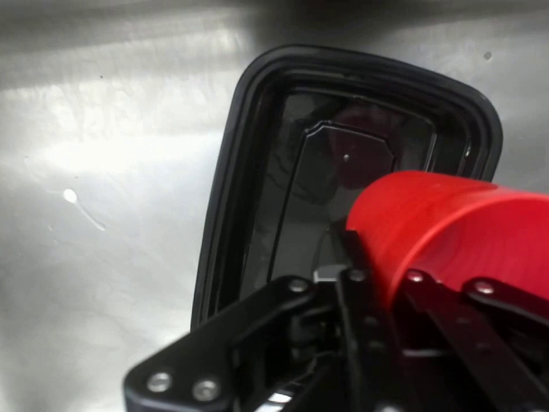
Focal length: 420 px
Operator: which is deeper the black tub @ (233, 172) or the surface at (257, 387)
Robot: The black tub @ (233, 172).
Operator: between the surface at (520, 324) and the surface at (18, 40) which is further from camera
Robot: The surface at (18, 40).
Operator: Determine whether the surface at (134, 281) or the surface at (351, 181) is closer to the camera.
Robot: The surface at (351, 181).
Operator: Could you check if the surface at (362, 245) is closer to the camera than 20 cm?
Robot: Yes.
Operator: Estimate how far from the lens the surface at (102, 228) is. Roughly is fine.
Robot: 33 cm.
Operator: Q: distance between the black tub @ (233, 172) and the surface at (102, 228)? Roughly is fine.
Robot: 13 cm.
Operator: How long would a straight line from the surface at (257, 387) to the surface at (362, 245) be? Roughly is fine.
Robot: 7 cm.
